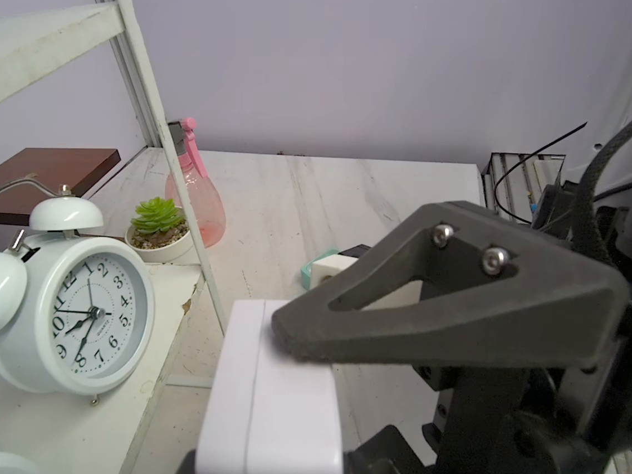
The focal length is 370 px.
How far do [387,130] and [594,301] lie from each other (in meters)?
0.71

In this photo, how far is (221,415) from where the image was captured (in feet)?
0.26

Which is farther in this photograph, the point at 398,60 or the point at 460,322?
the point at 398,60

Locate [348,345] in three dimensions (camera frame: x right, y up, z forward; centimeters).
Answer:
(0.7, -2.5, 9.0)

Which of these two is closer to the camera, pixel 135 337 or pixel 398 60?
pixel 135 337

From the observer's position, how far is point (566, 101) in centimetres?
68.7

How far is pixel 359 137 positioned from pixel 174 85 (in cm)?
41.1

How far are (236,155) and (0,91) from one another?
0.71 m

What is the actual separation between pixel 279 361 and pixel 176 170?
18.5 centimetres

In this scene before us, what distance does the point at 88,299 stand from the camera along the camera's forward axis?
197 mm

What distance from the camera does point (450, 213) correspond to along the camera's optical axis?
0.13 meters

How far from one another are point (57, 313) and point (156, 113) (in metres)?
0.12

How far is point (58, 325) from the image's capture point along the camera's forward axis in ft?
0.59

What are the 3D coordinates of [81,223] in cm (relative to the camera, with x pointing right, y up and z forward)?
(-12.7, 0.7, 19.1)

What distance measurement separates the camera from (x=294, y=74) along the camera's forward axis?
74.5 centimetres

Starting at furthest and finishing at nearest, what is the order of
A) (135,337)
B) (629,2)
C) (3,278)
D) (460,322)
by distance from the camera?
(629,2)
(135,337)
(3,278)
(460,322)

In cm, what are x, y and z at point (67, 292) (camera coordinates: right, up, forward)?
(-13.2, -2.7, 18.5)

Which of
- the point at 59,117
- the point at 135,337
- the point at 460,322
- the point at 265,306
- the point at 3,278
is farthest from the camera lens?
the point at 59,117

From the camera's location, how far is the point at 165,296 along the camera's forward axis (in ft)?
0.90

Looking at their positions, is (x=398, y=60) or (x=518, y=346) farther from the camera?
(x=398, y=60)

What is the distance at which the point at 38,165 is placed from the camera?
46.7cm

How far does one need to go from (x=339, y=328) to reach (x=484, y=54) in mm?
704

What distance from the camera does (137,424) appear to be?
0.653ft
